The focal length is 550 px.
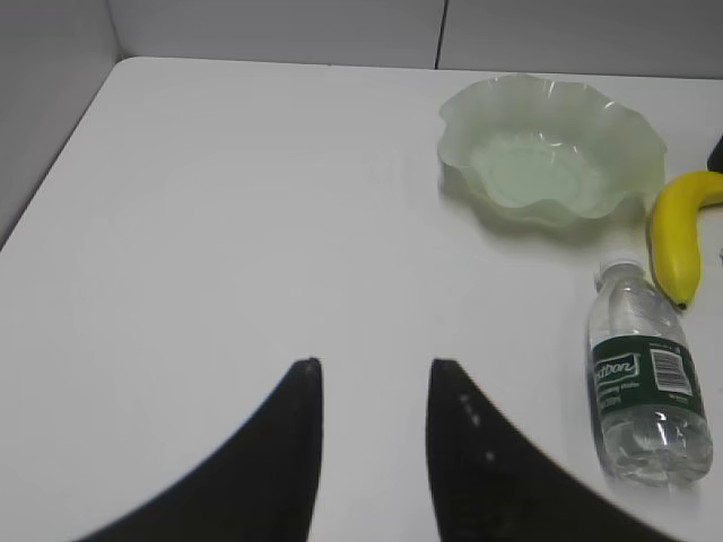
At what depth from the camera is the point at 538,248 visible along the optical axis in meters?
0.49

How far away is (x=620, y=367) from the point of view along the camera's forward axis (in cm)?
35.8

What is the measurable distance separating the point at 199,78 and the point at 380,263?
0.36 metres

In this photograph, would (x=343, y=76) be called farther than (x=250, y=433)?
Yes

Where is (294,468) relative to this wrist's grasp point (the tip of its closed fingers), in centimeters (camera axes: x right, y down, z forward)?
(-1.3, 0.2, -3.5)

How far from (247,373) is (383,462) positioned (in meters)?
0.11

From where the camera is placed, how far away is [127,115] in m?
0.60

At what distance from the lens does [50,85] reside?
0.54 m

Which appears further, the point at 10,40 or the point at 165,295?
the point at 10,40

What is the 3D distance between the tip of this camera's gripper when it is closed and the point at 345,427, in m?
0.26

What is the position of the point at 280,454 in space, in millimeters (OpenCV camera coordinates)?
(-12, 30, 81)

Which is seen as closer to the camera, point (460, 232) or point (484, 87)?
point (460, 232)

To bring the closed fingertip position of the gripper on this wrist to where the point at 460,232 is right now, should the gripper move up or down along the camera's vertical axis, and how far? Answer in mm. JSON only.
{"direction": "up", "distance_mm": 49}

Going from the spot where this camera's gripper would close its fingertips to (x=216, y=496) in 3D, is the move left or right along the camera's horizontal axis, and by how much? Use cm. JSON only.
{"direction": "left", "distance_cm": 2.0}

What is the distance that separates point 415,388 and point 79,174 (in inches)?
14.91

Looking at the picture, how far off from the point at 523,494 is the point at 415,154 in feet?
1.73

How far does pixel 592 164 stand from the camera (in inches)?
22.61

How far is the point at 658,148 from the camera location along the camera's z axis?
0.52 metres

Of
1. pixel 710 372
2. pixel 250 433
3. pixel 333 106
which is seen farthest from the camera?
pixel 333 106

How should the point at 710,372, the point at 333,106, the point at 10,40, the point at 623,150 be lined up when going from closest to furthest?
the point at 710,372 < the point at 10,40 < the point at 623,150 < the point at 333,106

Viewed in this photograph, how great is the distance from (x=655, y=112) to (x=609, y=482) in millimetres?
479

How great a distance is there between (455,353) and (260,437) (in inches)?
13.45

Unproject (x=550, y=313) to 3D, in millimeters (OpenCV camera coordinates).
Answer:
(150, 50, 443)

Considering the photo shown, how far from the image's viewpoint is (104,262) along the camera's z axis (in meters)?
0.46

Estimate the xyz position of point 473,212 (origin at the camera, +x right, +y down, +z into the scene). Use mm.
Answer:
(105, -36, 521)

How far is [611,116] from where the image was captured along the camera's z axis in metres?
0.57

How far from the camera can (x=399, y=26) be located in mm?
673
